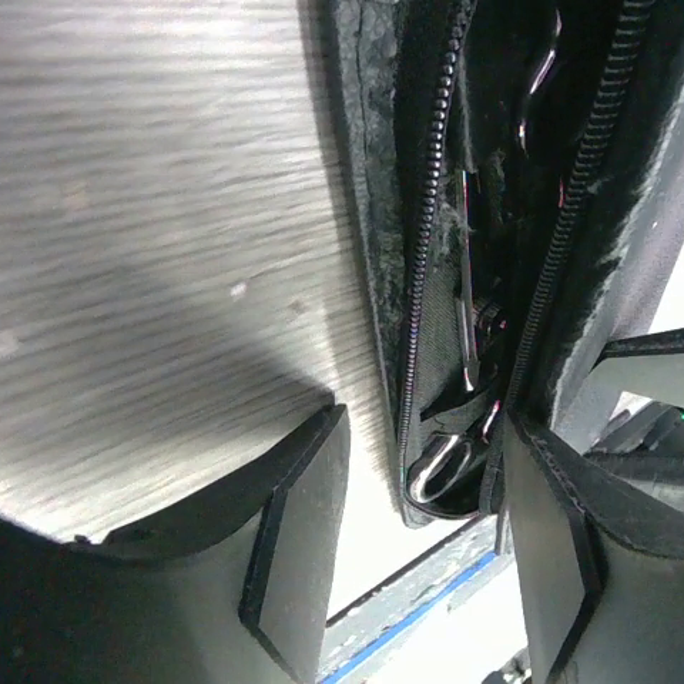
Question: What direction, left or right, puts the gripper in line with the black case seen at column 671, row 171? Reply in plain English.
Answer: The black case seen at column 671, row 171 is positioned to the gripper's right.

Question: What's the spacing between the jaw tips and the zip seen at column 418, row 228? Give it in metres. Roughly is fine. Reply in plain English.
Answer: The zip seen at column 418, row 228 sits 0.05 m from the gripper's fingertips.

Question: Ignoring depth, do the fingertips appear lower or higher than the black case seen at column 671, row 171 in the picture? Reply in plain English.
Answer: The fingertips are lower in the picture.

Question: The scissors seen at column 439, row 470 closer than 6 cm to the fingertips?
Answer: yes

